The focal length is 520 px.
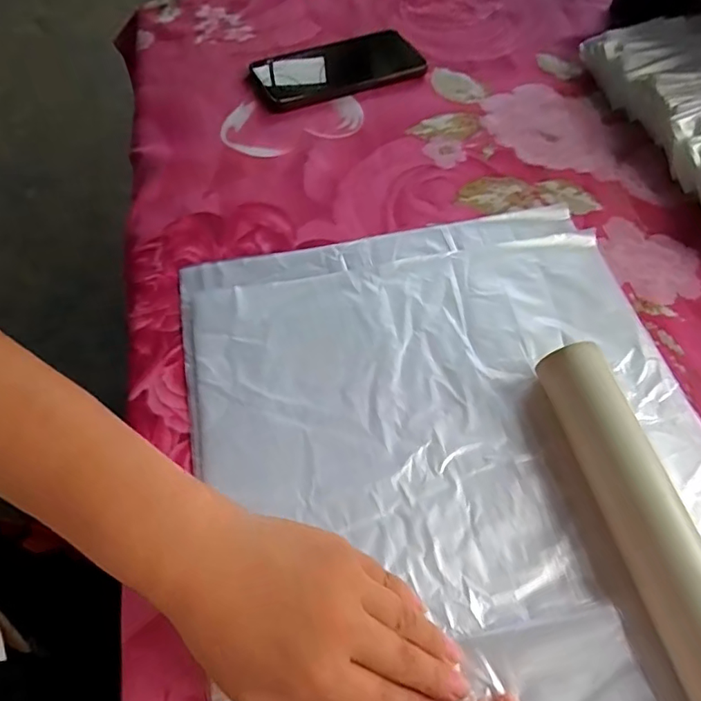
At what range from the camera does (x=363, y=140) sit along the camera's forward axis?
45.5cm

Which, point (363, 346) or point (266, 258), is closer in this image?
point (363, 346)

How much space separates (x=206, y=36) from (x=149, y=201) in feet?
0.739

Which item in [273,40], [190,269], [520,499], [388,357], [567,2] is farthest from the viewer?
[567,2]

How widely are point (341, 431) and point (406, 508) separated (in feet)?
0.195

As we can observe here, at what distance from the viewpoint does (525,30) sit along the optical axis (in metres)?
0.541

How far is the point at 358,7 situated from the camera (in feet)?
1.816

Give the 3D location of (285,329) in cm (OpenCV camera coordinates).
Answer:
(-4.4, -1.4, 35.3)

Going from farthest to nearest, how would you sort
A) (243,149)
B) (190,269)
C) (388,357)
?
(243,149) → (190,269) → (388,357)

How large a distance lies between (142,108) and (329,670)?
0.491 metres

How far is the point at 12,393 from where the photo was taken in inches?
9.49

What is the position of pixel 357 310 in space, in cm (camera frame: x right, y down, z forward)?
(0.5, -2.8, 36.2)

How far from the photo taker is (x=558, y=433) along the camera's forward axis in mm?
312

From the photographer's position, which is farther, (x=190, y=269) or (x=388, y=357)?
(x=190, y=269)

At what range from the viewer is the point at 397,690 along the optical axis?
9.02 inches

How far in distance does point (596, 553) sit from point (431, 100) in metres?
0.395

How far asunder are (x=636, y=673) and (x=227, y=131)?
471mm

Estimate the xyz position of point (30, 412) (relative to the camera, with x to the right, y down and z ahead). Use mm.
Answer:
(-149, 29, 242)

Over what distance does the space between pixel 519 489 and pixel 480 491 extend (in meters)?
0.023

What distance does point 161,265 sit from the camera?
1.268ft

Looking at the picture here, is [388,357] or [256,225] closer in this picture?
[388,357]

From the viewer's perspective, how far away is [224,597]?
8.13 inches

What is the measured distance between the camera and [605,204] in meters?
0.422
